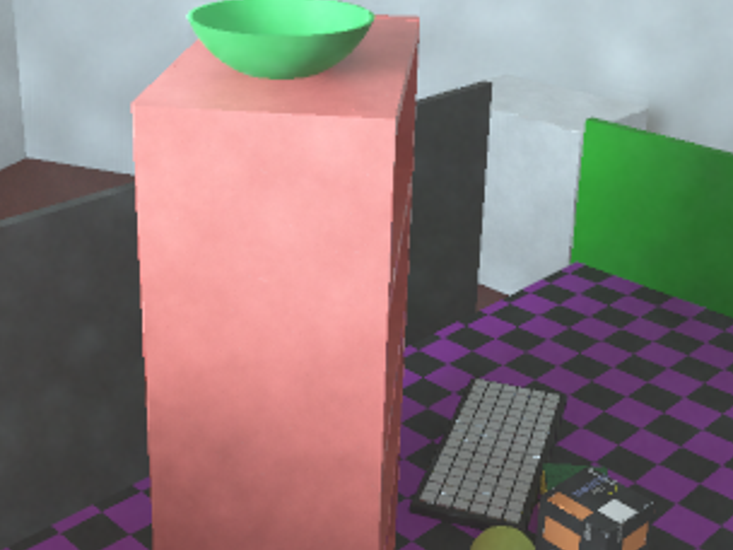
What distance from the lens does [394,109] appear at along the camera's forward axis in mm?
731

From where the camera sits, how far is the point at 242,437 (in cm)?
82.5

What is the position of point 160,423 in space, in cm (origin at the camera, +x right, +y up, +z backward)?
(-15.4, -11.0, -82.7)

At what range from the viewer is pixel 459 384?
1.543 m

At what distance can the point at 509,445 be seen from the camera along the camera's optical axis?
1.387 meters

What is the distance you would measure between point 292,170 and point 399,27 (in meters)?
0.276

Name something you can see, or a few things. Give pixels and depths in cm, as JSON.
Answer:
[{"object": "keyboard", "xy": [490, 457], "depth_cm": 136.6}]

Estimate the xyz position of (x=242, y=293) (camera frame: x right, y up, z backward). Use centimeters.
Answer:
(-8.7, -1.3, -77.4)

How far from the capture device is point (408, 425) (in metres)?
1.446

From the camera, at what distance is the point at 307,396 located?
805 mm

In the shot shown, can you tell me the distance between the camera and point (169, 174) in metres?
0.741

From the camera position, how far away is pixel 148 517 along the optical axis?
1.257m

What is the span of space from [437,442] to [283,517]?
0.583m

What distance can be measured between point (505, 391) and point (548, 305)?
1.013ft
